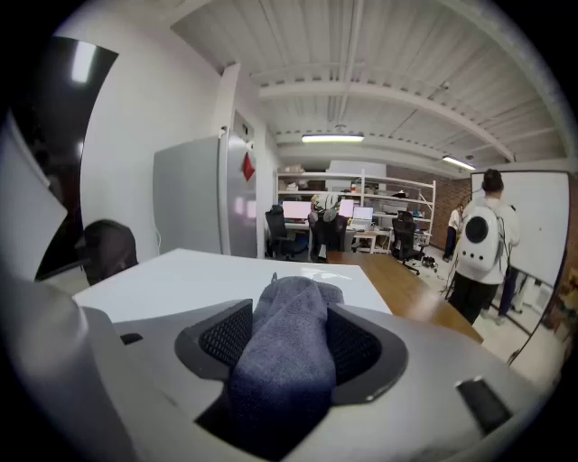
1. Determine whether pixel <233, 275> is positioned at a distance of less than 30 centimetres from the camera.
Yep.
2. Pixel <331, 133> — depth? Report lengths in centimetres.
Looks like 215 centimetres.
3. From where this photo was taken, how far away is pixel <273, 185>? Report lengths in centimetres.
Around 292 centimetres.
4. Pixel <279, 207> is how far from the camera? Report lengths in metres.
2.44 metres from the camera.
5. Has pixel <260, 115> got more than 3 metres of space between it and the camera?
Nope.
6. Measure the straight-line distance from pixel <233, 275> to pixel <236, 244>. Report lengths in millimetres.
565 millimetres or so.
